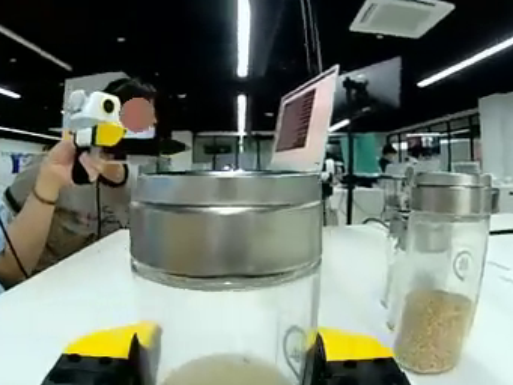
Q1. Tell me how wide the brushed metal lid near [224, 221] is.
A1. about 2.5 centimeters

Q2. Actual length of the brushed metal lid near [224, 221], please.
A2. about 5.0 centimeters

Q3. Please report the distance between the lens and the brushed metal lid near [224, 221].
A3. about 7.0 centimeters

